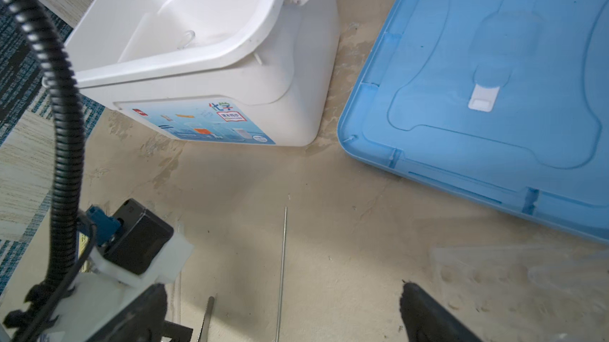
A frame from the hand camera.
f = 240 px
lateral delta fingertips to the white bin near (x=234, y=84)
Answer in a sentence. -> It comes to 3.8 centimetres to the left.
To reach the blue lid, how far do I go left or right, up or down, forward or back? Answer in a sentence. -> It's 19.6 centimetres to the right, 3.1 centimetres up and 16.3 centimetres forward.
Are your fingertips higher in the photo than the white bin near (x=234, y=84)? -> No.
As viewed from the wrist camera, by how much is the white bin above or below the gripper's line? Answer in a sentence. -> Go 5.4 centimetres up.
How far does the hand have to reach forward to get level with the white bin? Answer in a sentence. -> I'd say 14.0 centimetres.
